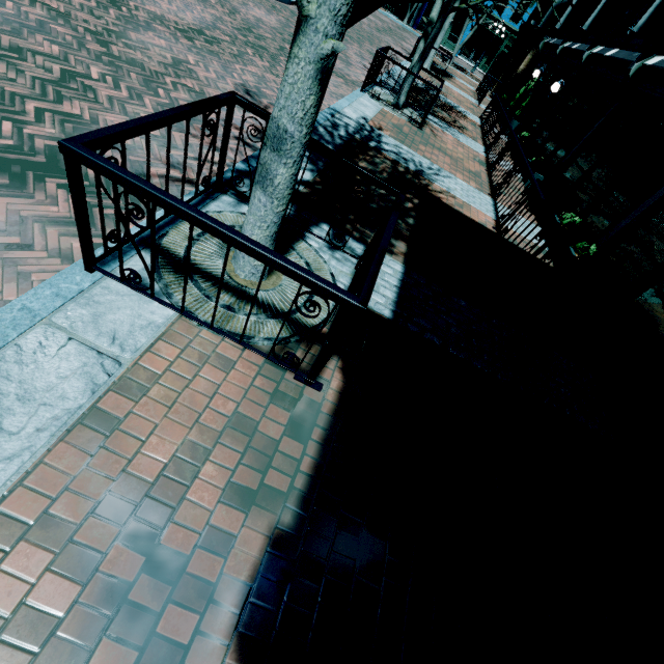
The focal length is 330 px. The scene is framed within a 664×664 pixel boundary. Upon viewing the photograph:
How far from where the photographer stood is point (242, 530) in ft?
6.66

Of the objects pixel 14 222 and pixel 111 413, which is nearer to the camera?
pixel 111 413

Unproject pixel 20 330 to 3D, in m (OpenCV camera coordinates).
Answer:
(-2.05, -0.01, 2.19)

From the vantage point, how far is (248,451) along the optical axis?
2.33m

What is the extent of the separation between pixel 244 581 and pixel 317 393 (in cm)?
136

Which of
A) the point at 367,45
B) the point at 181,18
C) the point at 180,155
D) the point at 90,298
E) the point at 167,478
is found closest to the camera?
the point at 167,478

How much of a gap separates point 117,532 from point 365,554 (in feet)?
4.95

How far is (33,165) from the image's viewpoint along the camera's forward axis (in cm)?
329

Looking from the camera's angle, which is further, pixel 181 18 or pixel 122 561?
pixel 181 18

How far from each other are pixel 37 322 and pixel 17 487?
108 cm

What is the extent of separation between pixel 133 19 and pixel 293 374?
27.4 ft

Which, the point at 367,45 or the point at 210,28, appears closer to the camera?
the point at 210,28

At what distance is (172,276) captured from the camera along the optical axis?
9.66 ft

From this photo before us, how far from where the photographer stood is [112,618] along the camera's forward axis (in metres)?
1.62

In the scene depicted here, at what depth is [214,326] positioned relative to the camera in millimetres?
2801

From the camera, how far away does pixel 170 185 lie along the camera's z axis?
3938 millimetres

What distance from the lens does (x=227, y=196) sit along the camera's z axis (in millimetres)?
4000

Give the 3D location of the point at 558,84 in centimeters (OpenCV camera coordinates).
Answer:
(879, -960, 1288)

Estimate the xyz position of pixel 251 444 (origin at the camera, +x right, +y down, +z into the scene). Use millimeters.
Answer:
(-573, 802, 2365)

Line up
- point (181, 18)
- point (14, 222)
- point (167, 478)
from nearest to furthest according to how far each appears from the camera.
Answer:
1. point (167, 478)
2. point (14, 222)
3. point (181, 18)

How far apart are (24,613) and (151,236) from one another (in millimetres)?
2062

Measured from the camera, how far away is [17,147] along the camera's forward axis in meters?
3.35

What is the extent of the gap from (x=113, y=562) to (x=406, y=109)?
41.1 ft
